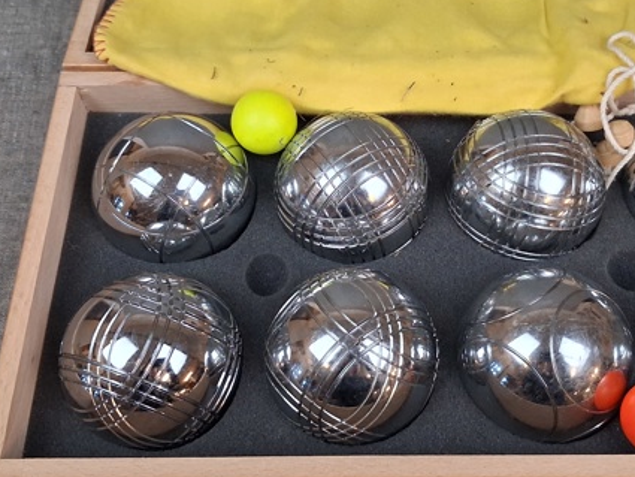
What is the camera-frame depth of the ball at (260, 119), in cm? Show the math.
Edge pixels: (230, 123), (298, 123)
Real size across the view ≈ 3.2 cm
Size in pixels = 298 − 230 = 68 px
Focal length ≈ 930 px
Distance from the camera = focal length × real size / size in pixels = 930 × 3.2 / 68 = 43.8 cm
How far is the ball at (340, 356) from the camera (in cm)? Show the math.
Edge pixels: (351, 267), (351, 445)
Real size across the view ≈ 7.5 cm
Size in pixels = 445 − 267 = 178 px
Distance from the camera = focal length × real size / size in pixels = 930 × 7.5 / 178 = 39.2 cm
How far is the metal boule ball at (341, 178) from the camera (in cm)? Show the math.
Edge pixels: (274, 187), (427, 187)
Real size across the view ≈ 7.2 cm
Size in pixels = 427 − 274 = 153 px
Distance from the camera = focal length × real size / size in pixels = 930 × 7.2 / 153 = 43.8 cm
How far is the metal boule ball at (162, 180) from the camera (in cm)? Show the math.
Edge pixels: (90, 186), (254, 186)
Real size across the view ≈ 7.7 cm
Size in pixels = 254 − 90 = 164 px
Distance from the camera = focal length × real size / size in pixels = 930 × 7.7 / 164 = 43.7 cm
